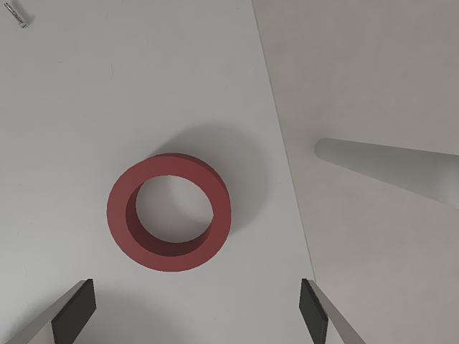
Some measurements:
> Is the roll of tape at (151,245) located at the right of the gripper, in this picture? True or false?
False.
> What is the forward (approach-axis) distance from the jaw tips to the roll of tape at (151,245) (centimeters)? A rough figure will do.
10 cm along the approach axis.
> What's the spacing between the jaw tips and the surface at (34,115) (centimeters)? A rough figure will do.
Roughly 21 cm.
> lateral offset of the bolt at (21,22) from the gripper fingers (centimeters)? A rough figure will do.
That's 15 cm to the left.
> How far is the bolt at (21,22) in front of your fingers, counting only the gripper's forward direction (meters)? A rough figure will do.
About 0.11 m along the axis.
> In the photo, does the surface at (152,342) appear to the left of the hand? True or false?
True.
